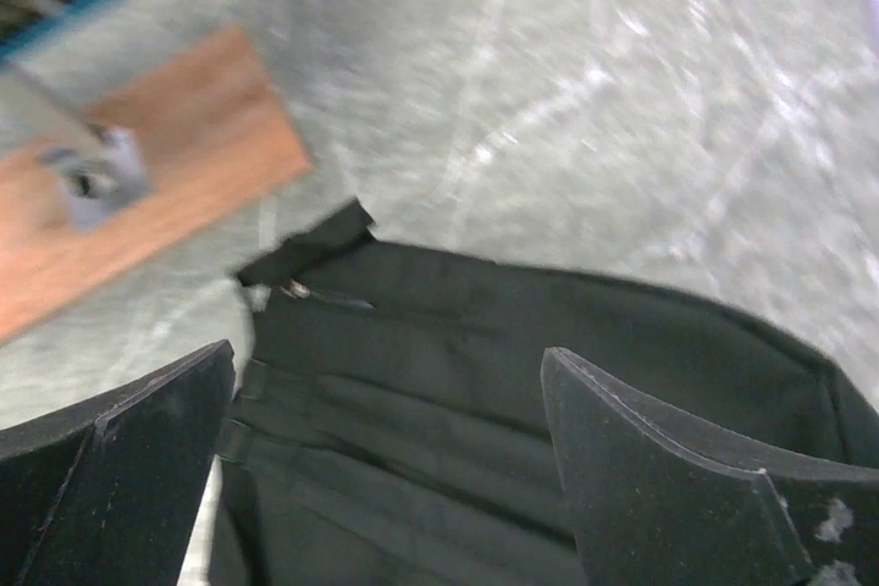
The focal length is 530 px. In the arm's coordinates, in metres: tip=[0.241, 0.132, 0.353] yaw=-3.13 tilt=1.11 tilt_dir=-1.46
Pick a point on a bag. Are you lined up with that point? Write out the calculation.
Bag: pixel (393, 479)
Where the gripper would land if it went straight down: (457, 390)
Offset right in the picture ≈ -0.044 m
Offset up in the picture ≈ -0.055 m
Picture right, in the arm's axes = (cos(yaw), sin(yaw)) = (cos(-3.13), sin(-3.13)) = (-1.000, -0.012)
Picture up, in the arm's axes = (-sin(yaw), cos(yaw)) = (0.012, -1.000)
Move = offset right * picture right + offset up * picture up = -0.044 * (-1.000, -0.012) + (-0.055) * (0.012, -1.000) = (0.043, 0.056) m
New position = tip + move = (0.241, 0.132) + (0.043, 0.056) = (0.284, 0.188) m
Length of the move = sqrt(0.043^2 + 0.056^2) = 0.071 m
Lined up (within 0.02 m)? 0.071 >= 0.02, so no
